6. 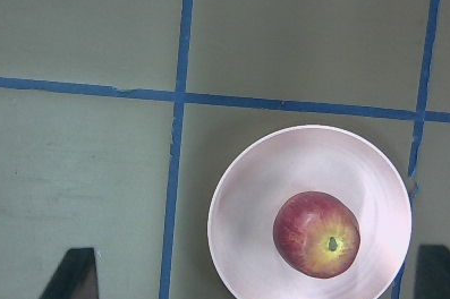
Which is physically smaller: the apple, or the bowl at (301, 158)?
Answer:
apple
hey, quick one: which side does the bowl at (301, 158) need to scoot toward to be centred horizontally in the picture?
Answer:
left
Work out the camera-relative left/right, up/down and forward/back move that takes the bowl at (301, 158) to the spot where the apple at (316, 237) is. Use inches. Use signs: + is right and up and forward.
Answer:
(0.1, -2.6, -2.5)
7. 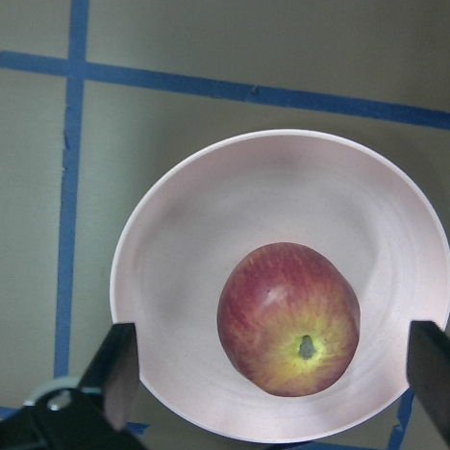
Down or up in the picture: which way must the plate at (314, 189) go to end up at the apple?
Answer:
down
